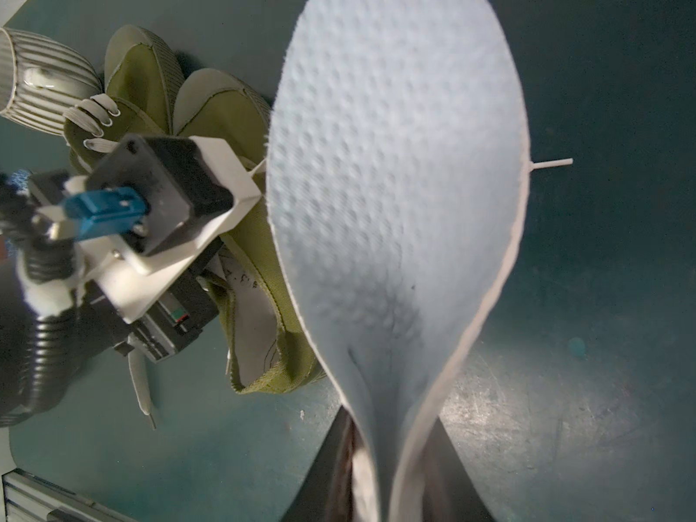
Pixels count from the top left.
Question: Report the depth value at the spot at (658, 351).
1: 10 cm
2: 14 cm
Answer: 2

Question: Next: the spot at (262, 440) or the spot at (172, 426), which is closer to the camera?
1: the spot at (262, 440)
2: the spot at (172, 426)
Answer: 1

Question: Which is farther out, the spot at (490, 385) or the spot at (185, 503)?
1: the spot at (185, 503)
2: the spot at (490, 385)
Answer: 1

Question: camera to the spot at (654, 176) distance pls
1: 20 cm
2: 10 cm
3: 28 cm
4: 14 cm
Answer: 4

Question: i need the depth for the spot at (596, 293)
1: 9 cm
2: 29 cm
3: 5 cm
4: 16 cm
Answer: 4

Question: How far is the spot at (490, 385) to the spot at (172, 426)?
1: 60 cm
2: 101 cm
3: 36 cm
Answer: 3

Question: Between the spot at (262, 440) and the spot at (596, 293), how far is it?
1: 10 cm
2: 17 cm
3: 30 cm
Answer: 3

